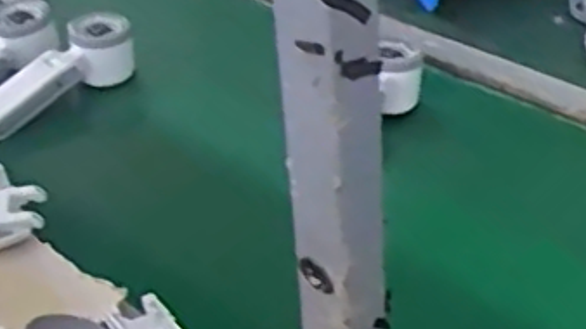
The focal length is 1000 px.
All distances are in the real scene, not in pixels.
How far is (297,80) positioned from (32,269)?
0.406m

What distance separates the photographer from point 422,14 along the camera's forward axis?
103.0 centimetres

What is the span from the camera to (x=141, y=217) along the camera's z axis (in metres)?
1.219

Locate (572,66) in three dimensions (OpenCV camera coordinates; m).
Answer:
(0.272, -0.095, 0.965)

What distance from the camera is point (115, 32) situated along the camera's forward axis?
960 mm

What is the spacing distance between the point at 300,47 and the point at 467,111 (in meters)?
0.531

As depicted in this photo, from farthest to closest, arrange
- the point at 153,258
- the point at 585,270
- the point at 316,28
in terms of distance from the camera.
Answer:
the point at 153,258 → the point at 585,270 → the point at 316,28

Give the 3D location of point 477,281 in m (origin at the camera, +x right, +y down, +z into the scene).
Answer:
(0.167, 0.106, 0.905)

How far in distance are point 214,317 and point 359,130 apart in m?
1.029

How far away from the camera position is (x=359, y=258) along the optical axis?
443 mm

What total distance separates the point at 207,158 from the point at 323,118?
2.648 ft

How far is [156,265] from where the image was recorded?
4.247ft

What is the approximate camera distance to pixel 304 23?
38.0 centimetres

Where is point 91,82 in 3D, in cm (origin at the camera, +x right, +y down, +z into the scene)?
(-19.7, -8.0, 97.7)

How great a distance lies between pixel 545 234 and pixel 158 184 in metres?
0.497

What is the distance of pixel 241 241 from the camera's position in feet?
4.363

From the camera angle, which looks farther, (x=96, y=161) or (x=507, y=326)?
(x=96, y=161)

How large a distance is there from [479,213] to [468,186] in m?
0.027

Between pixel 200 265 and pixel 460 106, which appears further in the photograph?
pixel 200 265

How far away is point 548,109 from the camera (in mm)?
889

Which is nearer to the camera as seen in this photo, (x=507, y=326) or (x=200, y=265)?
(x=507, y=326)

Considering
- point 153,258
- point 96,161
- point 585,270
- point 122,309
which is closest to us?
point 122,309

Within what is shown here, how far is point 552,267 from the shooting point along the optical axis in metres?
0.877
